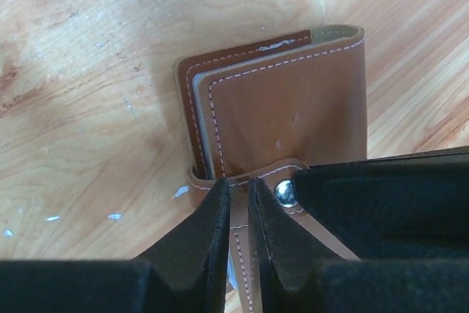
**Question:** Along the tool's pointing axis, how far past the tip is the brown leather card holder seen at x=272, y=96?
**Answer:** About 26 millimeters along the axis.

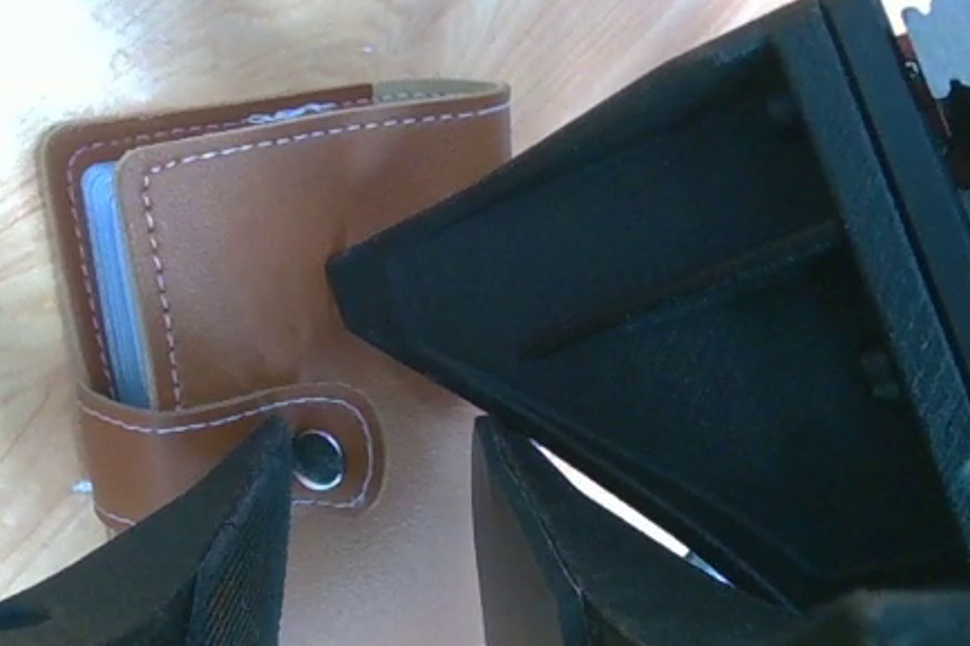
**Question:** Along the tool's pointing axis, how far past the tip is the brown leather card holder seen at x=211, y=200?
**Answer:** About 15 millimeters along the axis.

